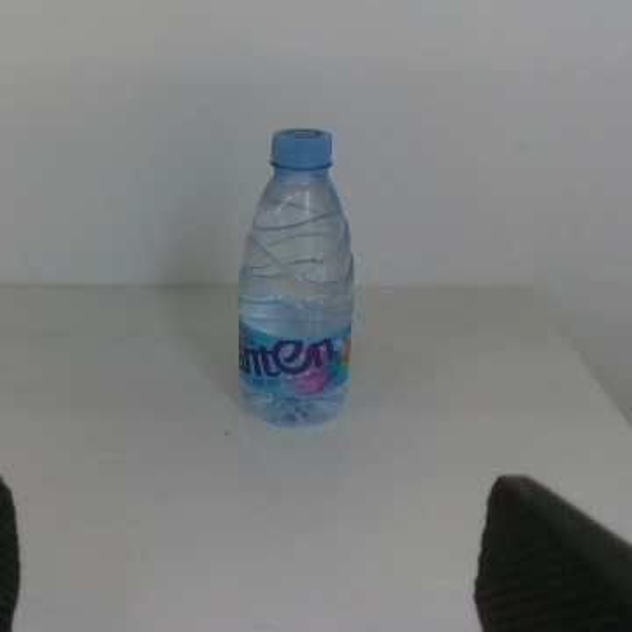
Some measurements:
Relative to the camera, the bottle located at (299, 265) sits at a depth of 42.3 cm.
The bottle located at (299, 265) is positioned to the gripper's right.
